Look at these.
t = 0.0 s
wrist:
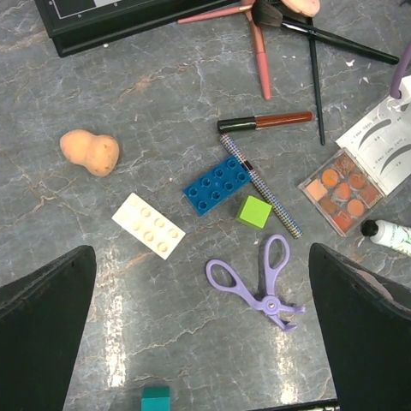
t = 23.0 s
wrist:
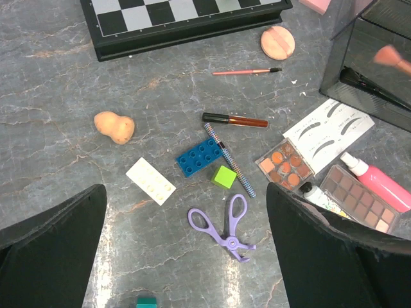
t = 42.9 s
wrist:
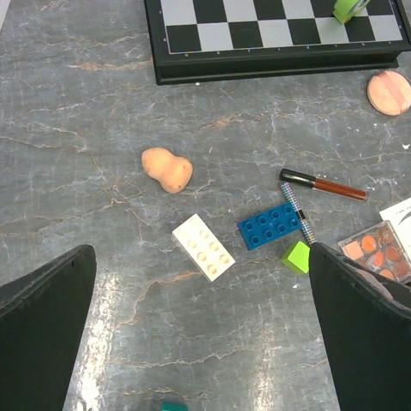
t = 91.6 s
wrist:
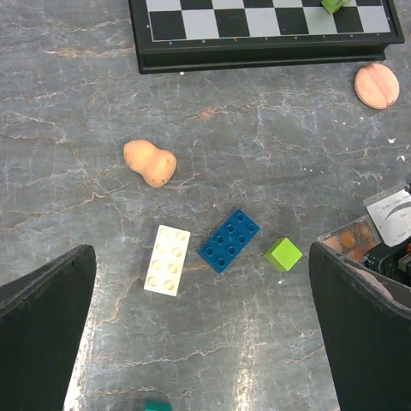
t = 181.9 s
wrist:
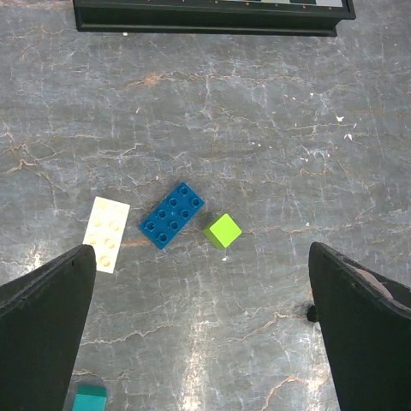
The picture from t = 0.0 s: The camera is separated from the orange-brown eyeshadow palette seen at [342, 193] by 382 mm.
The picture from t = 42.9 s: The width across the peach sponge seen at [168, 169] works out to 32 mm.
